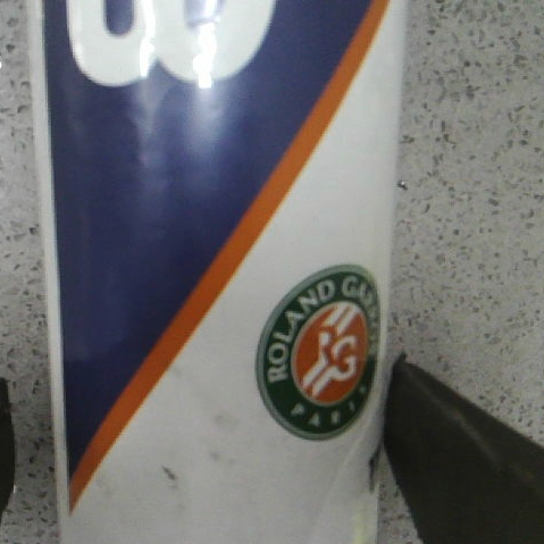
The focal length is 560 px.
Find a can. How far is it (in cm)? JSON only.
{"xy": [217, 135], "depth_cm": 8.3}
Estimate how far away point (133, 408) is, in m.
0.093
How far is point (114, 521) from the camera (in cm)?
10.0
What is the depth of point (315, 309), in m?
0.091
